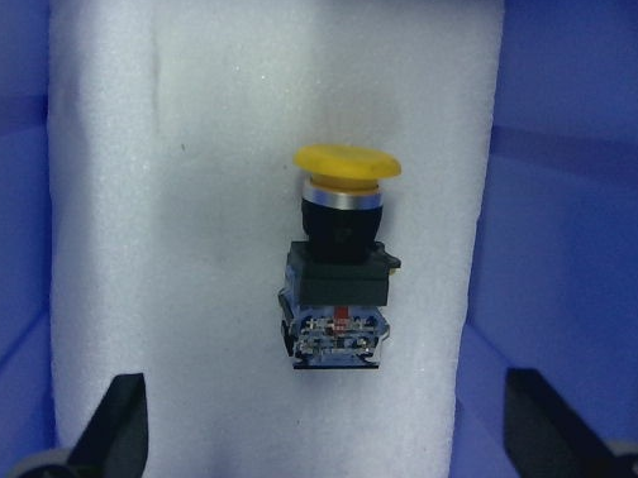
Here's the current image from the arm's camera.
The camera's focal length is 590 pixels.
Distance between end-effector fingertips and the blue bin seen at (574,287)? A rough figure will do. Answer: 8 cm
